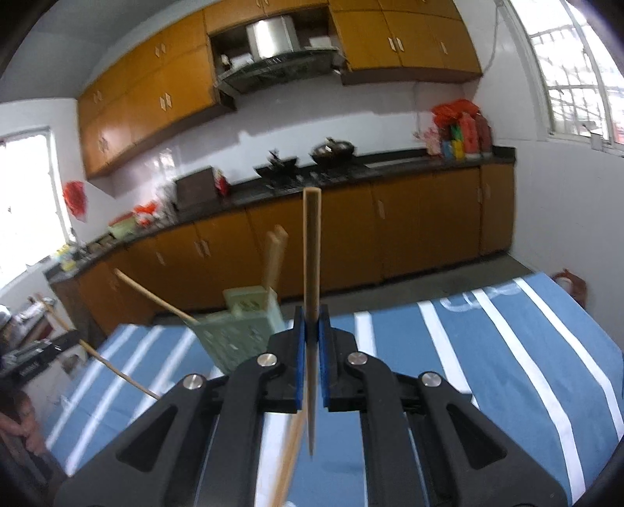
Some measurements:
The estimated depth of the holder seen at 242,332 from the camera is 11.8 inches.
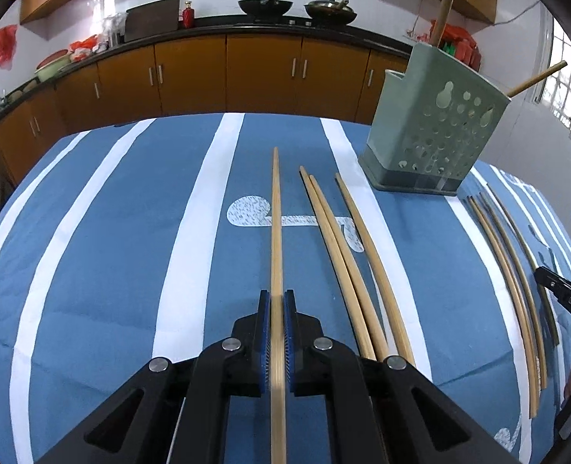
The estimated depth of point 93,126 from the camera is 39.6 inches.
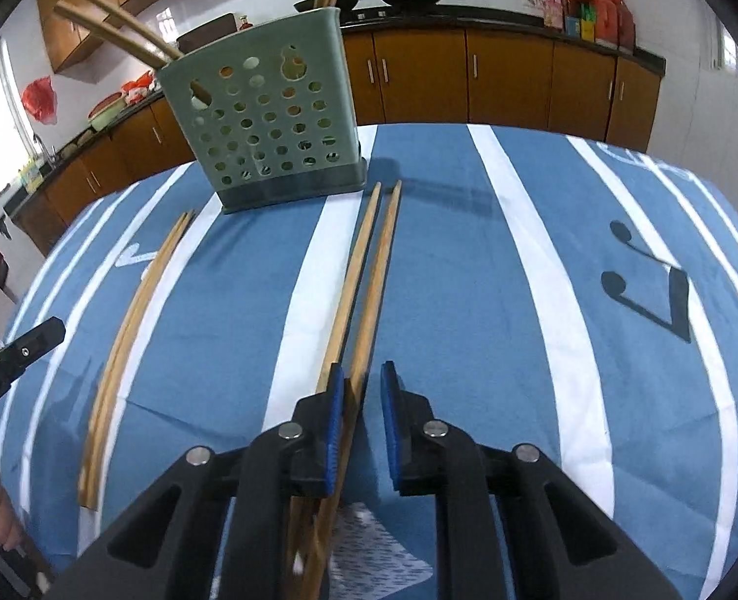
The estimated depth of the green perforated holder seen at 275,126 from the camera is 7.0 inches.
